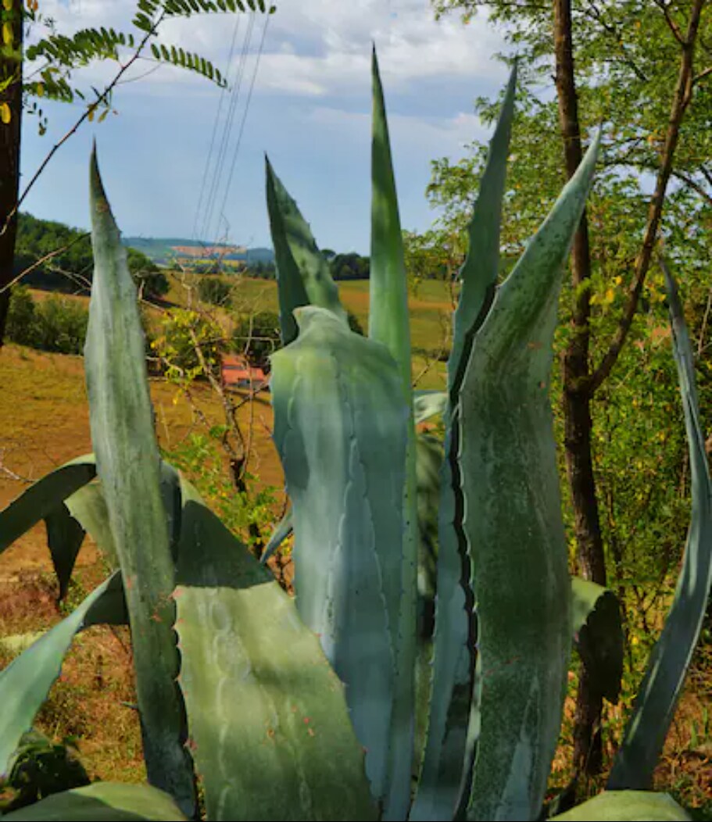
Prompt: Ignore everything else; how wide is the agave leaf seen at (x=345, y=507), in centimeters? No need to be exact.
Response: about 21 cm

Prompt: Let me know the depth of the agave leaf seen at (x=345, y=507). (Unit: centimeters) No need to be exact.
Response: about 292 cm

